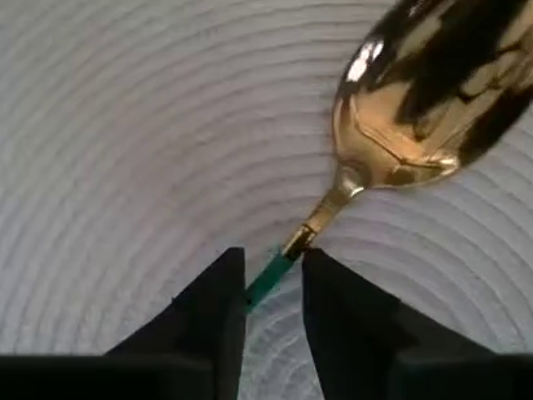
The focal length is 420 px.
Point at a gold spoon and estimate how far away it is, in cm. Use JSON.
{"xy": [446, 70], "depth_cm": 10.4}
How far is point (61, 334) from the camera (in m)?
0.112
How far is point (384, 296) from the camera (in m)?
0.075
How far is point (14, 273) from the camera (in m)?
0.117
